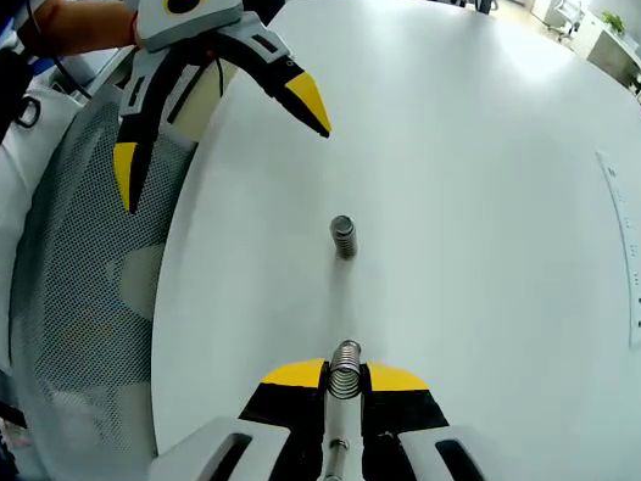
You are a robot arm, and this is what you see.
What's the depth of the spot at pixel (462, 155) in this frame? Approximately 22.9 centimeters.
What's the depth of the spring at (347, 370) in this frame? Approximately 10.1 centimeters.
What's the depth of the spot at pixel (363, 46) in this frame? Approximately 30.8 centimeters.
